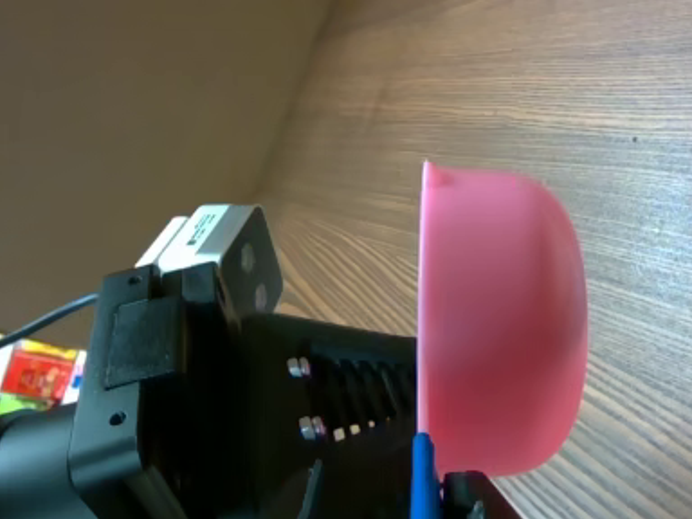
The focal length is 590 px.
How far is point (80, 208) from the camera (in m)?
0.716
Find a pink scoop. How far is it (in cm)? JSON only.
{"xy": [501, 303], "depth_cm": 11.4}
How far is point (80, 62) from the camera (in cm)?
67.0
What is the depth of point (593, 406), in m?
0.298
